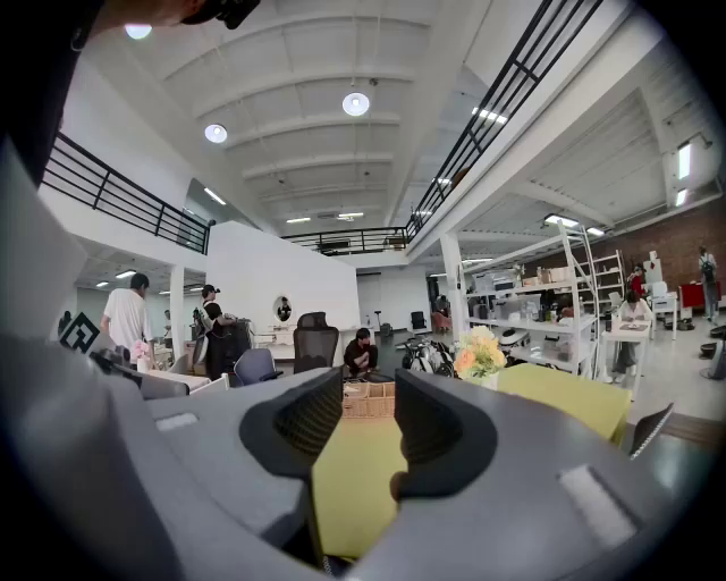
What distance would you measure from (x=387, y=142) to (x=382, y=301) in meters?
5.486

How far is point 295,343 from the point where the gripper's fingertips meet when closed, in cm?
180.0

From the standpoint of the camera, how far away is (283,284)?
359.5cm

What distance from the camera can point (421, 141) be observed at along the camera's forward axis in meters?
3.526

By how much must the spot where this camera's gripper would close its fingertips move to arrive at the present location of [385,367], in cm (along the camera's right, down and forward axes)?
(38.1, 151.5, 305.5)

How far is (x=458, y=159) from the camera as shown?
247.8 centimetres

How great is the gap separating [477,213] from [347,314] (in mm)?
3105

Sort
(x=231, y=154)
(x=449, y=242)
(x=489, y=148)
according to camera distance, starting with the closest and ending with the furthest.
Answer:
(x=489, y=148) < (x=449, y=242) < (x=231, y=154)

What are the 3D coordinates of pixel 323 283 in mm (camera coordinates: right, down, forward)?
(-920, -77, 3704)

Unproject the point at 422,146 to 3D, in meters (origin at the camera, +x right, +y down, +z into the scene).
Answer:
(1.498, -3.701, 3.704)

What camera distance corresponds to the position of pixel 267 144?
402.4cm

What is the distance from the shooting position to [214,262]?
11.194 ft

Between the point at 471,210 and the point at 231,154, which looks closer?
the point at 471,210

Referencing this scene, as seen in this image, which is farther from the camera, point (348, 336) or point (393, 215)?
point (393, 215)

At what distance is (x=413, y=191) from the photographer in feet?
20.701

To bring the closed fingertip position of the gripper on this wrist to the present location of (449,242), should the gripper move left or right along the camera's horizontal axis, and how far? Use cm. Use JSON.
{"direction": "right", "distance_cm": 162.7}

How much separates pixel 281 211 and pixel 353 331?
22.242 feet

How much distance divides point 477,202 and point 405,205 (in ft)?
18.486

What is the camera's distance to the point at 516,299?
1902mm

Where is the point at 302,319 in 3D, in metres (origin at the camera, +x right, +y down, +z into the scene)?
(-0.661, 0.341, 1.713)

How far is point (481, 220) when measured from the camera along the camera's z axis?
10.364ft

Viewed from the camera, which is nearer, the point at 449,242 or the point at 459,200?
the point at 459,200

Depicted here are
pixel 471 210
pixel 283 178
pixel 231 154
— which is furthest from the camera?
pixel 283 178

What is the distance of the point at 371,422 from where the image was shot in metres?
0.575

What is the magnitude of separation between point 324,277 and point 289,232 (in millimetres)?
5682

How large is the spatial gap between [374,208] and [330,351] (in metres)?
7.725

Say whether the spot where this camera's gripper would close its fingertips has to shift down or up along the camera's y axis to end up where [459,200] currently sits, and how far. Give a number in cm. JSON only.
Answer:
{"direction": "up", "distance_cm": 145.3}
